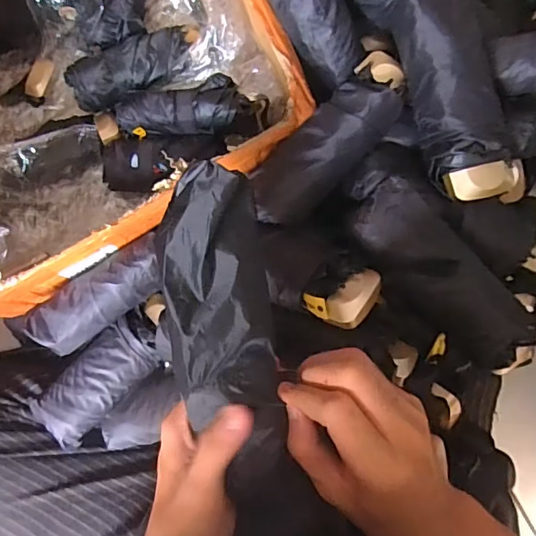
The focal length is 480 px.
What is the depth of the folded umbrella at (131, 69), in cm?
57.4
